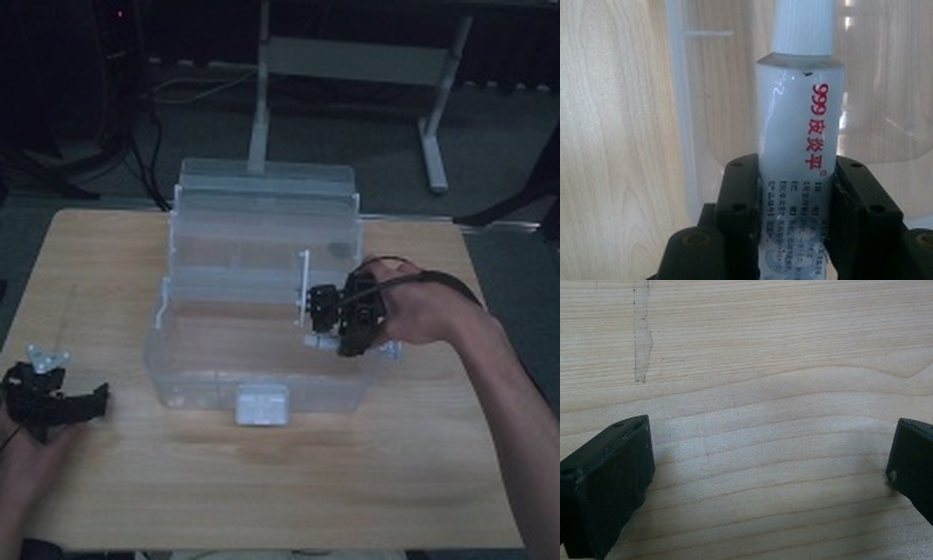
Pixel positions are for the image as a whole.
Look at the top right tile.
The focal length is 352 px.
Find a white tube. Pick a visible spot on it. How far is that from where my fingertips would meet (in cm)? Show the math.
Where the fingertips would meet: pixel (785, 190), depth: about 11.2 cm
White tube: pixel (799, 138), depth: about 8.6 cm
Forward = object depth - fingertip depth = 8.6 - 11.2 = -2.6 cm
Right of the fingertips: about 0.1 cm
Down from the fingertips: about -1.4 cm
Straight-line distance = sqrt(forward^2 + right^2 + down^2) = sqrt((-2.6)^2 + 0.1^2 + (-1.4)^2) = 3.0 cm
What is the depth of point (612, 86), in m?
0.221
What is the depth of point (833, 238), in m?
0.091
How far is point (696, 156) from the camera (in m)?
0.244
